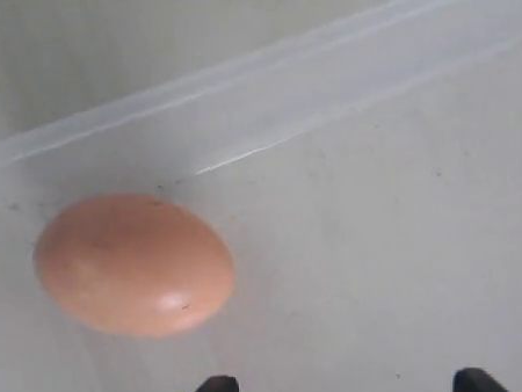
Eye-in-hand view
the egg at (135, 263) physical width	6 cm
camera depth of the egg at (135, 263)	16 cm
